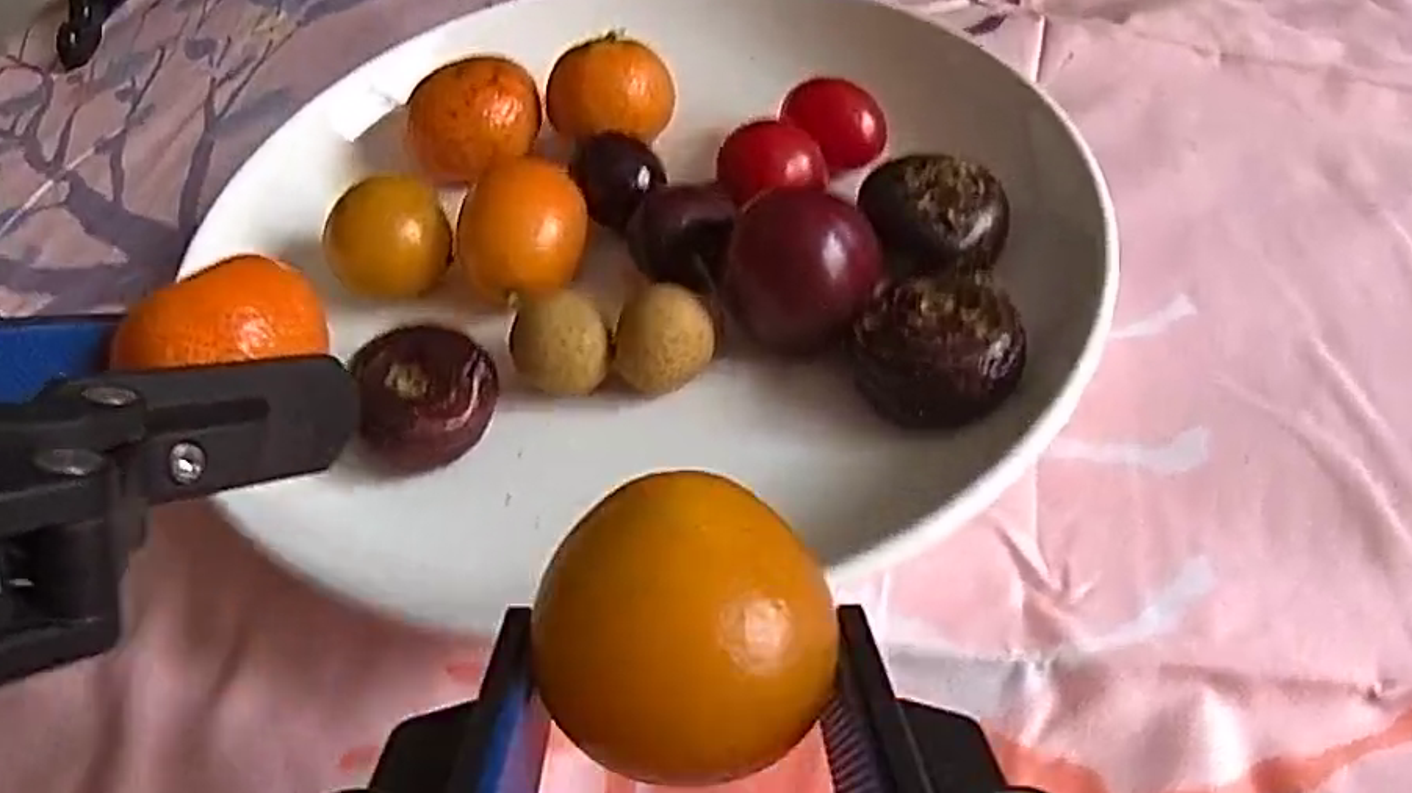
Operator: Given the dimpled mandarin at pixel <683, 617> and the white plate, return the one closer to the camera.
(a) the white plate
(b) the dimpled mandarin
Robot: (b)
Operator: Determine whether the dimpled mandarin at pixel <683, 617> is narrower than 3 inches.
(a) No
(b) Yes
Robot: (b)
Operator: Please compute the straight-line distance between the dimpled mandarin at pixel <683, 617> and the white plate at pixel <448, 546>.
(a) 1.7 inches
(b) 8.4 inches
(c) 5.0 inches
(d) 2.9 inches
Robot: (c)
